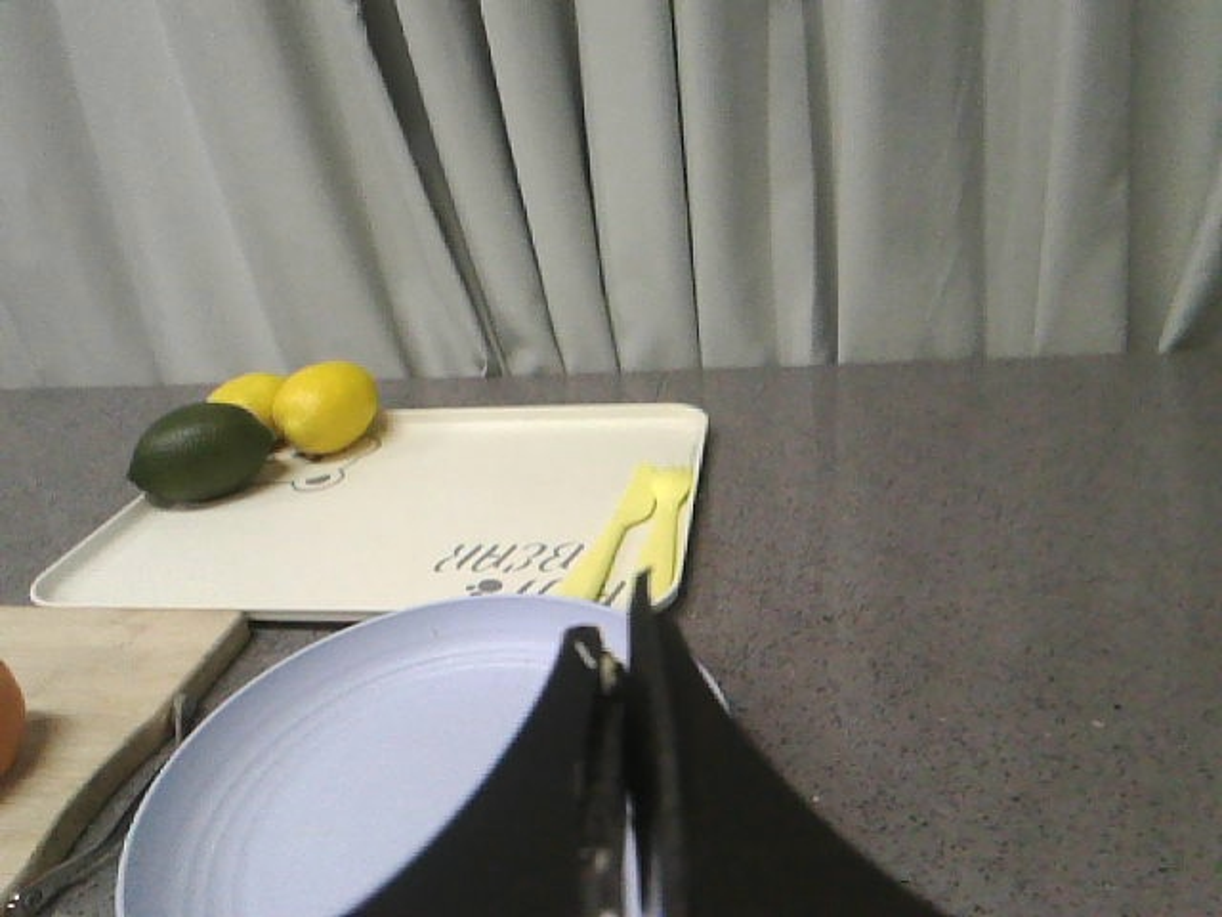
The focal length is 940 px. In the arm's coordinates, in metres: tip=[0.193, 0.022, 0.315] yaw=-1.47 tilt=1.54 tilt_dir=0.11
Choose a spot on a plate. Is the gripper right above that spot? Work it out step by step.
Plate: pixel (363, 763)
Where the gripper would land: below the image
Error right in the image: about -0.134 m
Error up in the image: about 0.221 m
Image right, in the arm's axes = (cos(yaw), sin(yaw)) = (cos(-1.47), sin(-1.47)) = (0.101, -0.995)
Image up, in the arm's axes = (-sin(yaw), cos(yaw)) = (0.995, 0.101)
Move = error right * image right + error up * image up = -0.134 * (0.101, -0.995) + 0.221 * (0.995, 0.101) = (0.206, 0.156) m
Target = tip + move = (0.193, 0.022) + (0.206, 0.156) = (0.399, 0.178) m
Distance to move = sqrt(0.206^2 + 0.156^2) = 0.258 m
Lined up (within 0.02 m)? 0.258 >= 0.02, so no
